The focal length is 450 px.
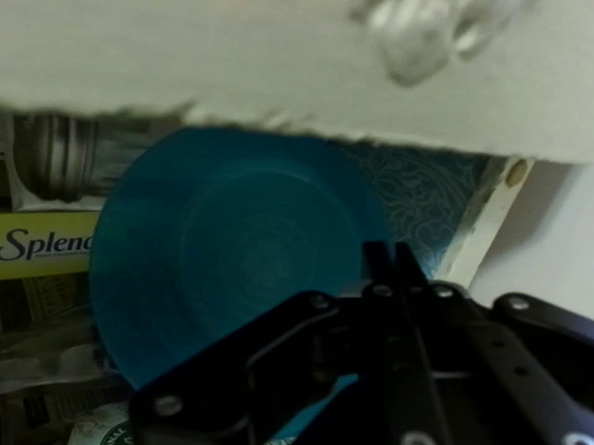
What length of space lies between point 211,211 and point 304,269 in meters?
0.048

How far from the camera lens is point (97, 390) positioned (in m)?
0.287

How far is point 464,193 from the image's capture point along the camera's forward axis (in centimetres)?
17.8

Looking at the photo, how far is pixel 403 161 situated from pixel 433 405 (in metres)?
0.139

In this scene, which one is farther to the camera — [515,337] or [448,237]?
[448,237]

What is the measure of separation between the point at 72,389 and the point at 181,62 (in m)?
0.281

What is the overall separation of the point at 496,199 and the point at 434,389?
11.4cm

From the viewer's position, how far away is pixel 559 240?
0.804 feet

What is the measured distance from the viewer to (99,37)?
5.6 cm

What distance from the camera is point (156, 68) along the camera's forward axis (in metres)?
0.062

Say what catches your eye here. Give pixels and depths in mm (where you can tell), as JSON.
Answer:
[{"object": "yellow Splenda box", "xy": [32, 245], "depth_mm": 298}, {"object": "blue bowl", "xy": [248, 234], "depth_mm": 201}, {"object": "glass knob", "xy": [422, 36]}]

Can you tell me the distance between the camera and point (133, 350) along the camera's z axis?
0.187 meters

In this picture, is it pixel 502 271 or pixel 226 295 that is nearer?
pixel 226 295

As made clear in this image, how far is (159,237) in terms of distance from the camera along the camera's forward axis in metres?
0.195

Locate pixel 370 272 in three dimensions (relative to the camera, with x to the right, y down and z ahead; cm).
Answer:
(2.4, 1.6, 14.6)

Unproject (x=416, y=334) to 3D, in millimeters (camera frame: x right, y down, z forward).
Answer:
(27, 25, 100)

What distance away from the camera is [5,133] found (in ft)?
0.793

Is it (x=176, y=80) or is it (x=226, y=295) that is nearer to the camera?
(x=176, y=80)
